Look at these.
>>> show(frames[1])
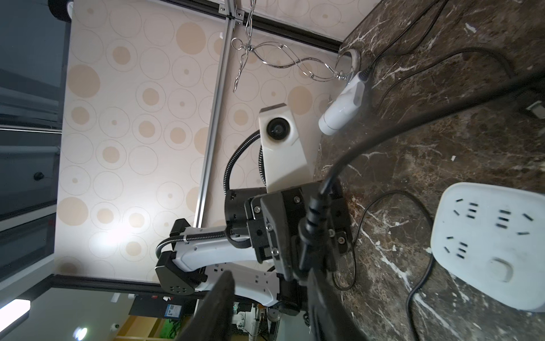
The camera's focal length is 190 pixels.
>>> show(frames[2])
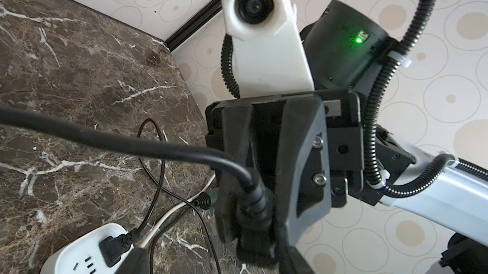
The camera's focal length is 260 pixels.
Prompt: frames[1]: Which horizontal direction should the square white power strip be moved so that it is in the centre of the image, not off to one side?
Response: left

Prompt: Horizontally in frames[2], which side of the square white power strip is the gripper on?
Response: right

